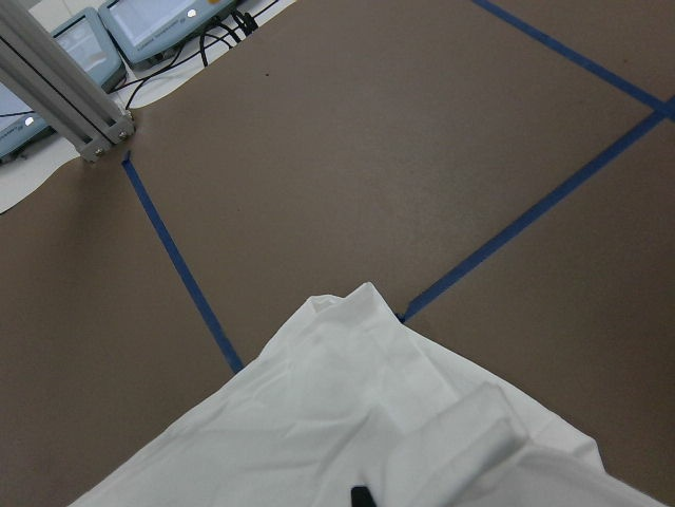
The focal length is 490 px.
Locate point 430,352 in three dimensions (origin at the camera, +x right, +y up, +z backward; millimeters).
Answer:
(65, -71, -347)

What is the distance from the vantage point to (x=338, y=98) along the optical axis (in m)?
0.498

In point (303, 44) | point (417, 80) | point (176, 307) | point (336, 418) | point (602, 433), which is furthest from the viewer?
point (303, 44)

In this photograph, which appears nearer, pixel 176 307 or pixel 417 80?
pixel 176 307

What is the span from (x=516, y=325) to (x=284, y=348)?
17.4 centimetres

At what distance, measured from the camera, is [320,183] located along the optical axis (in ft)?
1.489

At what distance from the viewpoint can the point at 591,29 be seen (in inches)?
17.53

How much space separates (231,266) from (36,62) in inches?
10.72

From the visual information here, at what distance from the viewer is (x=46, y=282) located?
1.635ft

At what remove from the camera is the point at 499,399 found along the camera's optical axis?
30.9 cm

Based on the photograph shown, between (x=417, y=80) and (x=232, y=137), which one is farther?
(x=232, y=137)

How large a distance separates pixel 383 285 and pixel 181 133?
30.6 cm

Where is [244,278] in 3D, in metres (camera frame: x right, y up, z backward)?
(-0.083, -0.023, -0.430)

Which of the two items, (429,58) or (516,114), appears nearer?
(516,114)

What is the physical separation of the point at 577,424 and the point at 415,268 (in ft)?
0.502

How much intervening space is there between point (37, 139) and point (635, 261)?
0.865 meters

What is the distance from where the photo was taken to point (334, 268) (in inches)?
16.03

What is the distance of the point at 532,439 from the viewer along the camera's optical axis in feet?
0.986

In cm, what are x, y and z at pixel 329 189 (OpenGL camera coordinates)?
(-0.8, 5.7, -44.7)

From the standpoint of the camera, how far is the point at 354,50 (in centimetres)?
52.4

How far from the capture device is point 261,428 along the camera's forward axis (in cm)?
35.9

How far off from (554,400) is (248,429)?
214mm

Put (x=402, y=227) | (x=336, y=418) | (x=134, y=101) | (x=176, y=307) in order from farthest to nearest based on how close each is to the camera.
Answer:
(x=134, y=101)
(x=176, y=307)
(x=402, y=227)
(x=336, y=418)
